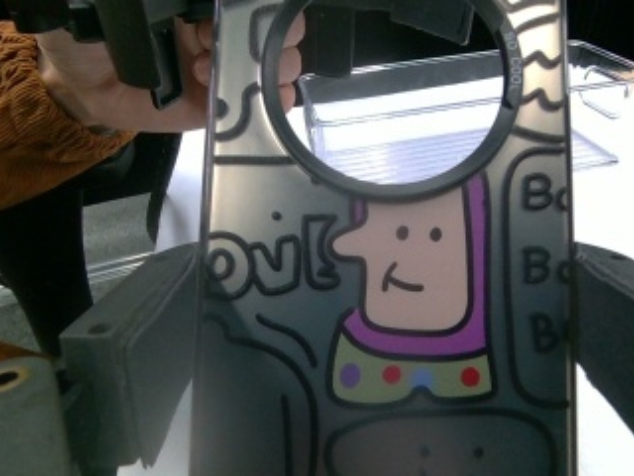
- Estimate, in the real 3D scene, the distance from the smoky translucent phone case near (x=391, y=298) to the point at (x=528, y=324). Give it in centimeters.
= 2.4
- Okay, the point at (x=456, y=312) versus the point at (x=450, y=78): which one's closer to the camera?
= point at (x=456, y=312)
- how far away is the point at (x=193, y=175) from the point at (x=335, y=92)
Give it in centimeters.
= 14.8
